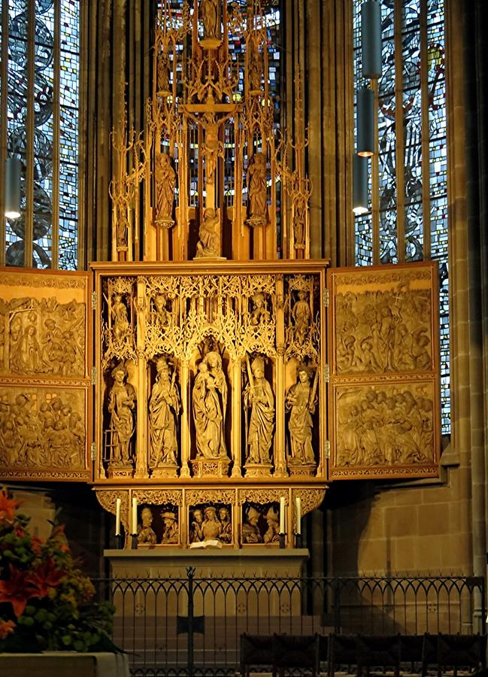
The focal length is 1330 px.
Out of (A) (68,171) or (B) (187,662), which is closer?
(B) (187,662)

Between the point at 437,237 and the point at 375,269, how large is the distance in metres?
1.85

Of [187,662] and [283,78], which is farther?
[283,78]

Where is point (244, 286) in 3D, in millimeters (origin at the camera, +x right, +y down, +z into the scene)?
(10, -705, 17984)

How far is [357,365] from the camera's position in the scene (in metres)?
17.8

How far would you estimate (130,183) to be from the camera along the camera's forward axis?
1848cm

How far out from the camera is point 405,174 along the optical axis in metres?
19.9

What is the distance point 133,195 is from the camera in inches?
735

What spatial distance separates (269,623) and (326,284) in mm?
4837

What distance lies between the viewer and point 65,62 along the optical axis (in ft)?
68.5

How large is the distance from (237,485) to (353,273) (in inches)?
128

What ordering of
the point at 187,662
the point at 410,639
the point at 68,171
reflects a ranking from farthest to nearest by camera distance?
the point at 68,171, the point at 187,662, the point at 410,639

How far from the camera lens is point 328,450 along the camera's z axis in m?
17.6

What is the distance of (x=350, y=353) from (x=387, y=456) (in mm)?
1467

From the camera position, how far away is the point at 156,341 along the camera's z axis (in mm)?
17891

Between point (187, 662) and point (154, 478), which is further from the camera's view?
point (154, 478)

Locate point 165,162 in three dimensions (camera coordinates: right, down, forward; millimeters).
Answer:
(-1080, -2425, 18422)

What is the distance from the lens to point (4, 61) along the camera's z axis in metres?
20.1

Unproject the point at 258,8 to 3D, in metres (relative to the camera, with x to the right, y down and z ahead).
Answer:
(0.21, -4.96, 20.05)

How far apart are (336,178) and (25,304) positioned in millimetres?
5317

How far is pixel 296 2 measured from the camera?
21281mm

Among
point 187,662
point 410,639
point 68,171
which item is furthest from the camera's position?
point 68,171

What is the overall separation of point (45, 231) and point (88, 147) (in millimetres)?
1544
